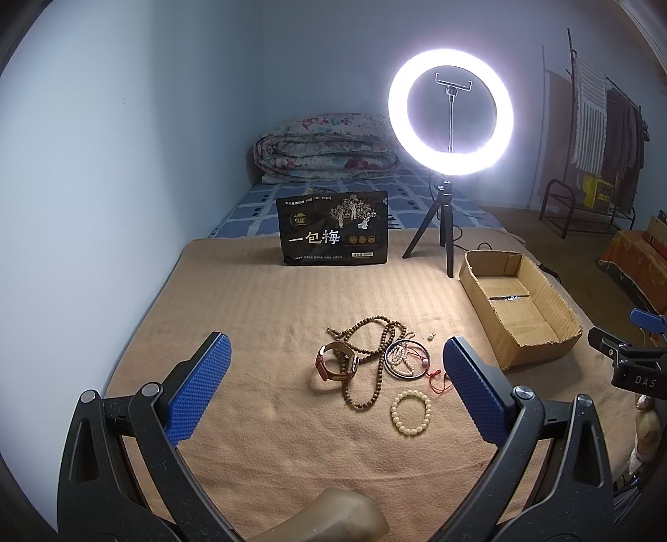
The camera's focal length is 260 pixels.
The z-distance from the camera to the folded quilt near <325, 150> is 1.149 m.
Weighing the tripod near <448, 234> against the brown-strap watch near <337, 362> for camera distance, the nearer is the brown-strap watch.
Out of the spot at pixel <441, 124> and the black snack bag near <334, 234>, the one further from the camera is the black snack bag near <334, 234>.
